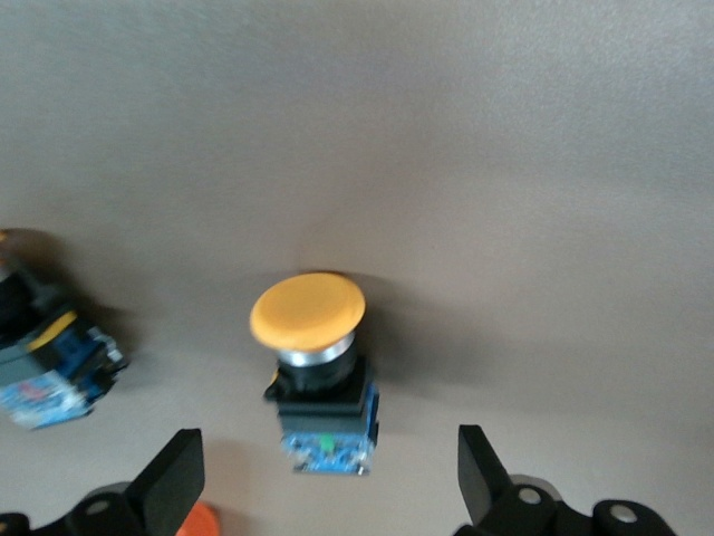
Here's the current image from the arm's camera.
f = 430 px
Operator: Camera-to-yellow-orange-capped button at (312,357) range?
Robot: Approximately 0.144 meters.
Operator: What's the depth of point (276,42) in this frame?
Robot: Estimated at 0.125 meters.
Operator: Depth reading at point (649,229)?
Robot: The camera is 0.138 meters from point (649,229).
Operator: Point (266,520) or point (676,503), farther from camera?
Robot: I'd go with point (266,520).
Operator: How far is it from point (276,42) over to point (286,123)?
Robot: Estimated: 0.023 meters.
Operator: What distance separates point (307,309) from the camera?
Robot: About 0.145 meters from the camera.
